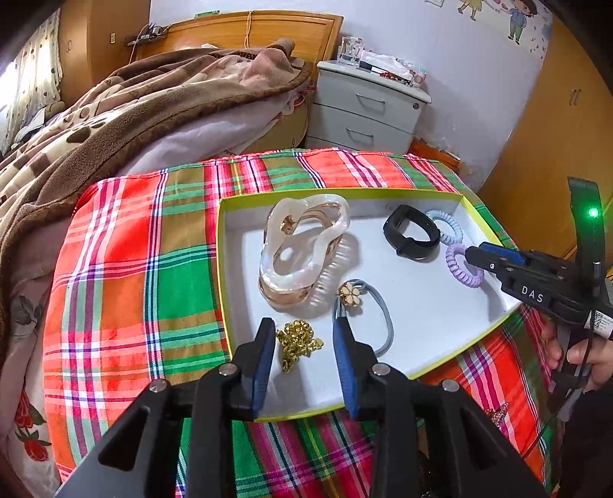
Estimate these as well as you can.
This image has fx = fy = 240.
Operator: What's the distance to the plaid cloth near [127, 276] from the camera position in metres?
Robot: about 0.145 m
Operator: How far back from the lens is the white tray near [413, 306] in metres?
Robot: about 0.170 m
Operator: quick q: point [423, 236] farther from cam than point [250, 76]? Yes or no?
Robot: no
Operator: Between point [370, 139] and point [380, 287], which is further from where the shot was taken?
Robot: point [370, 139]
